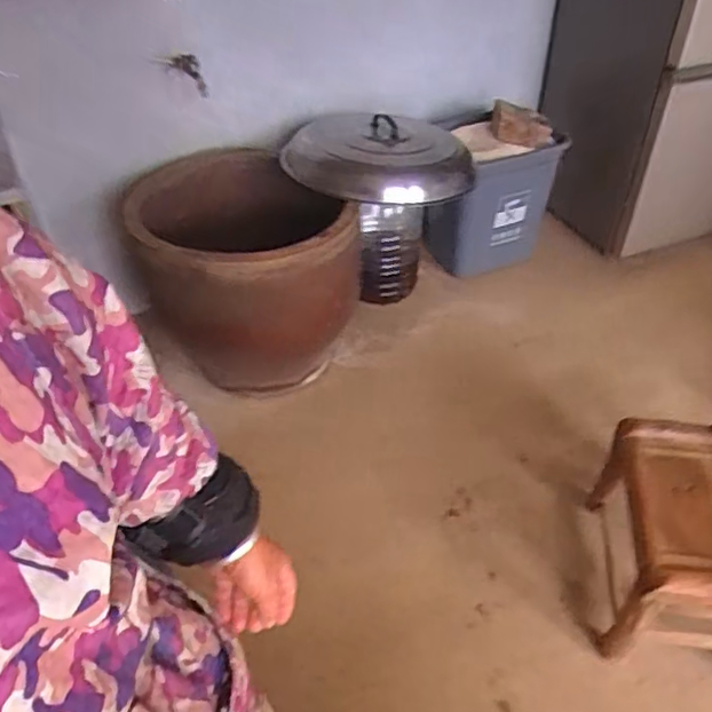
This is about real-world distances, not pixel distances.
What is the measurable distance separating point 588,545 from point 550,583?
0.135m

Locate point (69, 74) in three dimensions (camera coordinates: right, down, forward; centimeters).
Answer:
(-63.9, -62.6, 147.3)

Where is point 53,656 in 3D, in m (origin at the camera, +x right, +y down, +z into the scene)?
(-0.111, 0.110, 0.242)

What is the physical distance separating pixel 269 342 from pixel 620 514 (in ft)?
2.830

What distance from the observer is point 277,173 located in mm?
1616

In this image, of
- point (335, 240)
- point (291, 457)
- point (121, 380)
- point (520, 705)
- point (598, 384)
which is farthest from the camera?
point (598, 384)

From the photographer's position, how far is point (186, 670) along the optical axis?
0.416 meters

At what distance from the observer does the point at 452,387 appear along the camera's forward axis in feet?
5.981

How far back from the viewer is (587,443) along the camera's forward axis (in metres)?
1.676

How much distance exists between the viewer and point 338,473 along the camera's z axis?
5.203 ft

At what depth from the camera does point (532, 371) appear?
5.934 feet

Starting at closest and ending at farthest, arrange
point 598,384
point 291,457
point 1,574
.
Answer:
point 1,574 → point 291,457 → point 598,384

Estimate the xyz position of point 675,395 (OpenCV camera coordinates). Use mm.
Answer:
(865, 107, 1789)

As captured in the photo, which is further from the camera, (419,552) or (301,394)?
(301,394)

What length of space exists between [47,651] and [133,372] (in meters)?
0.190

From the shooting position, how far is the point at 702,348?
6.253 feet

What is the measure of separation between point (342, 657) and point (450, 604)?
23.9 centimetres

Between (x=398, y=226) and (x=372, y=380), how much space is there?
430 millimetres

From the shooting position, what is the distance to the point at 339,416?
5.733 feet

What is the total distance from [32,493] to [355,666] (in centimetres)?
120.2

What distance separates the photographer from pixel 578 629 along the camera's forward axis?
1.315m

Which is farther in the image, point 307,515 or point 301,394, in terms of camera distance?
point 301,394
